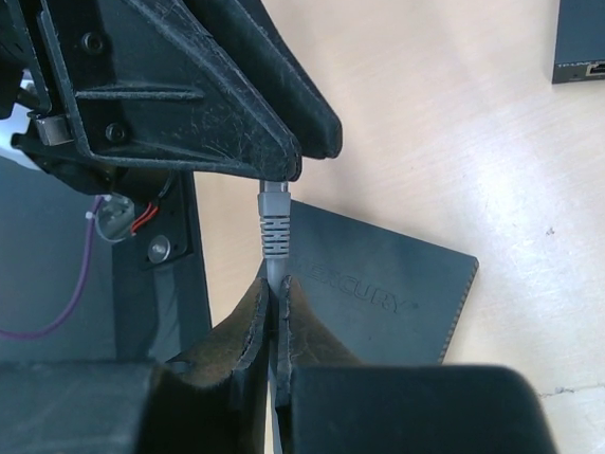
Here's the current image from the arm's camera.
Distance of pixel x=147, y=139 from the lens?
Estimated at 15.0 centimetres.
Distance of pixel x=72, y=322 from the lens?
Estimated at 47.8 centimetres.
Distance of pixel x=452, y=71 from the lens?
Estimated at 34.9 centimetres.
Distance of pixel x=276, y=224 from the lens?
Estimated at 13.7 centimetres.
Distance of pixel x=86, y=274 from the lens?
Estimated at 48.3 centimetres.
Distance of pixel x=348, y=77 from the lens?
Estimated at 39.4 centimetres.
